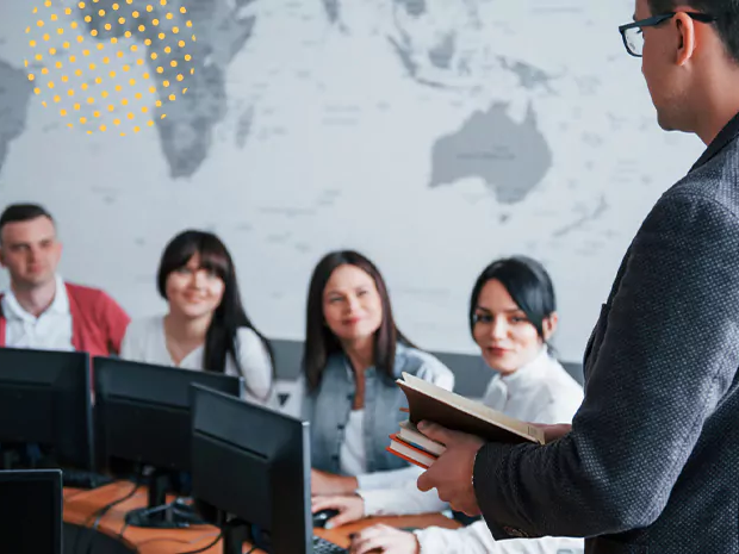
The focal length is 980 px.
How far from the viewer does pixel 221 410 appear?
211 centimetres

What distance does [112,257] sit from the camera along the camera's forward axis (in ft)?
14.2

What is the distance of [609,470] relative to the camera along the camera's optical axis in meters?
0.95

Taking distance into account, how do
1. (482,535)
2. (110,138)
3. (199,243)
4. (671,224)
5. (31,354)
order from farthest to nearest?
(110,138) → (199,243) → (31,354) → (482,535) → (671,224)

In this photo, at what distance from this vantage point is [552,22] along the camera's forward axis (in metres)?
3.53

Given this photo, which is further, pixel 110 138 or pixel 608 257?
pixel 110 138

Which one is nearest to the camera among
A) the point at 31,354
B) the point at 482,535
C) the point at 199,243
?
the point at 482,535

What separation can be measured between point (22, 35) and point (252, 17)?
113 centimetres

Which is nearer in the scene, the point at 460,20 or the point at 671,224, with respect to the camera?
the point at 671,224

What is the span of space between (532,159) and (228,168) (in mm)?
1276

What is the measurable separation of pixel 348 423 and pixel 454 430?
1.71m

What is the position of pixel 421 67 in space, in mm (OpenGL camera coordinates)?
(197, 797, -3722)

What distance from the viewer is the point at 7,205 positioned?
449 centimetres

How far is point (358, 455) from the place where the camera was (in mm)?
2891

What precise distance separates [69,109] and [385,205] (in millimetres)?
1526

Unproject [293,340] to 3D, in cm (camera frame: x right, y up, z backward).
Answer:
(-31, -26, -404)

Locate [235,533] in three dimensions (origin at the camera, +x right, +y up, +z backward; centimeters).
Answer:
(-28, -54, -210)

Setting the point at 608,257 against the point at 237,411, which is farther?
the point at 608,257

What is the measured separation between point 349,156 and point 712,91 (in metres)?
2.90

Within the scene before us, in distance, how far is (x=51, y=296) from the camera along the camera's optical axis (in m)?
3.69

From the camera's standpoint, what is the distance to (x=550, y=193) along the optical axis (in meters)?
3.58

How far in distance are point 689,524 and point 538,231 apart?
8.76ft

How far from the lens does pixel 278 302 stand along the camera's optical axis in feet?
13.3
